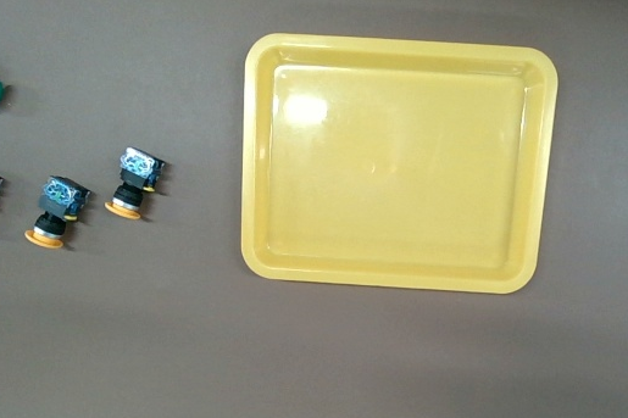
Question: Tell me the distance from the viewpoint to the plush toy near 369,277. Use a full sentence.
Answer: This photo doesn't show any plush toy.

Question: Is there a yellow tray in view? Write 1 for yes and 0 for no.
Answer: 1

